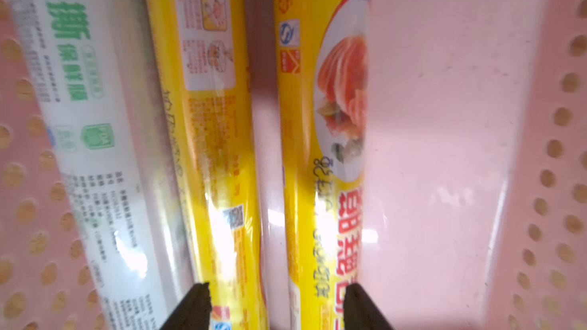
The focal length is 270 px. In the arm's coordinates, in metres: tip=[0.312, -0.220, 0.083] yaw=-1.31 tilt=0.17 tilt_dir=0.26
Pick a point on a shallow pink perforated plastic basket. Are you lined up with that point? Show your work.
Shallow pink perforated plastic basket: pixel (508, 232)
Where the gripper would land: (271, 197)
Offset right in the picture ≈ 0.144 m
Offset up in the picture ≈ -0.021 m
Picture right, in the arm's axes = (cos(yaw), sin(yaw)) = (cos(-1.31), sin(-1.31)) = (0.258, -0.966)
Picture up, in the arm's axes = (-sin(yaw), cos(yaw)) = (0.966, 0.258)
Move = offset right × picture right + offset up × picture up = 0.144 × (0.258, -0.966) + (-0.021) × (0.966, 0.258) = (0.017, -0.145) m
New position = tip + move = (0.312, -0.220) + (0.017, -0.145) = (0.329, -0.365) m
Distance to move = √(0.017² + (-0.145)²) = 0.146 m
Lined up (within 0.02 m)? 0.146 ≥ 0.02, so no
